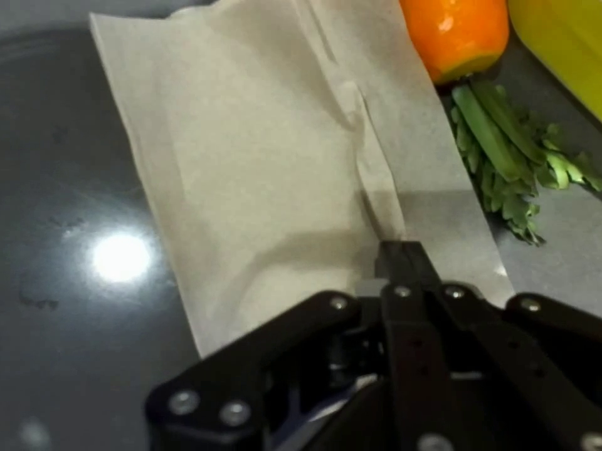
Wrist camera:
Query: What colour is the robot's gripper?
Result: The gripper is black.
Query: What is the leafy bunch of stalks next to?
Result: It is next to a shiny orange object, near the edge of the pale paper-like sheet.
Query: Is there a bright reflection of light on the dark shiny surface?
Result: Yes, a bright white spot of light is reflected on the dark surface.
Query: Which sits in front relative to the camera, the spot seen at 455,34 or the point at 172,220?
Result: The spot seen at 455,34.
